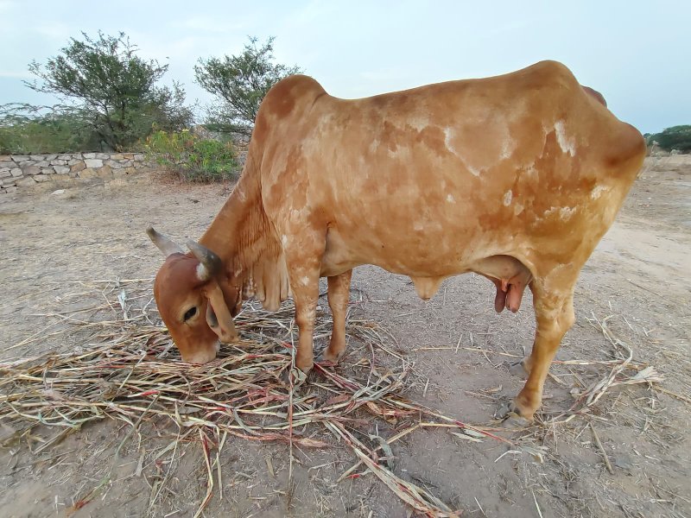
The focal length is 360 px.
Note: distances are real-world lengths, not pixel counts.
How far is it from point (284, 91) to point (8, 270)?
440 cm

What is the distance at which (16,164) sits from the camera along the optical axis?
966 cm

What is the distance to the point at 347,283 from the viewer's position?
266 centimetres

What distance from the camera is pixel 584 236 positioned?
1.69 m

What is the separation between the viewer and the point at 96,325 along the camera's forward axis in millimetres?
3055

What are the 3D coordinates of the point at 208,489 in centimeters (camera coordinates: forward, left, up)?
(171, 66, -111)

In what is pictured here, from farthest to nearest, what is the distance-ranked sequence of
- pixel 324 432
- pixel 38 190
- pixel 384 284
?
pixel 38 190, pixel 384 284, pixel 324 432

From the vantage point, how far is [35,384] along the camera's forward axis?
2.36m

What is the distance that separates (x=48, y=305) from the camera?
3455mm

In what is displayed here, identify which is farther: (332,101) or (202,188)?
(202,188)

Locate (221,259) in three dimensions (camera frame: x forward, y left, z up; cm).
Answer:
(241, 84, 0)

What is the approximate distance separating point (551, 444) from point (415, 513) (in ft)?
3.03

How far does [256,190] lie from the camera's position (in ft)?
8.05

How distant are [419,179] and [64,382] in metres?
2.60

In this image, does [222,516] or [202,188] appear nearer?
[222,516]

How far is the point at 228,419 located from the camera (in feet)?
7.05

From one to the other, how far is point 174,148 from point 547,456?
10940 mm

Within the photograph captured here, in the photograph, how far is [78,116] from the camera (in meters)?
12.0

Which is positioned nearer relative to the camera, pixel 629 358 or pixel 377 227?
pixel 377 227

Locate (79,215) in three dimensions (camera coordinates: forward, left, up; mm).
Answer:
(7227, 5405, 885)

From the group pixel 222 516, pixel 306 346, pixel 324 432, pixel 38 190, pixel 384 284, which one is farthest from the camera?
pixel 38 190

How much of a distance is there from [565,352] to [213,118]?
44.0ft

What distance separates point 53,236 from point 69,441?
16.8ft
